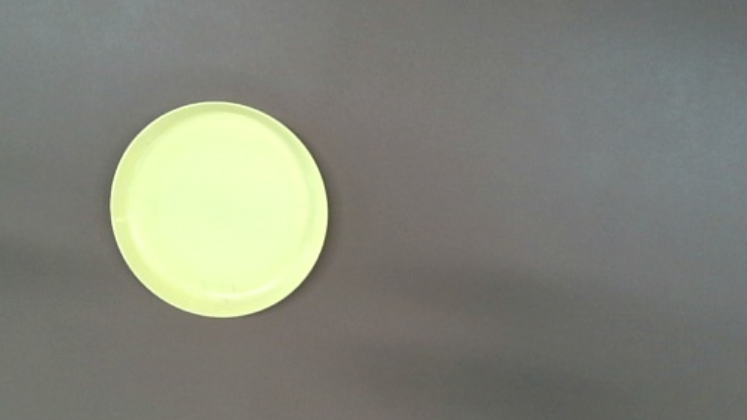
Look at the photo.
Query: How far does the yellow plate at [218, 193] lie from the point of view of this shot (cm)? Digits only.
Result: 50.1
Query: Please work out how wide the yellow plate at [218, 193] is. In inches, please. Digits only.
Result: 7.3
